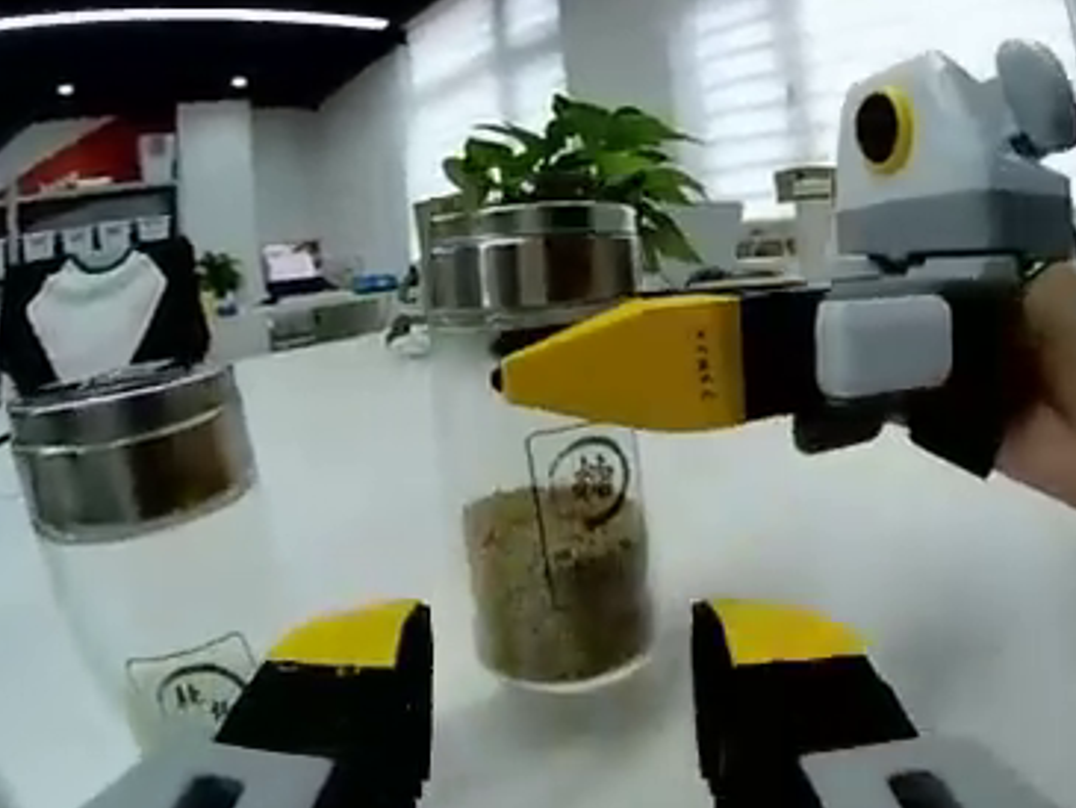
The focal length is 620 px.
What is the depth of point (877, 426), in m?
0.144
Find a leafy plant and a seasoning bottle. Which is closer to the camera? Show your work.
Leafy plant: pixel (591, 134), depth ≈ 86.5 cm
Seasoning bottle: pixel (552, 508), depth ≈ 13.9 cm
Depths: 13.9 < 86.5
Answer: seasoning bottle
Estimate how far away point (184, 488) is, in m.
0.093
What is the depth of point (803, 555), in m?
0.245
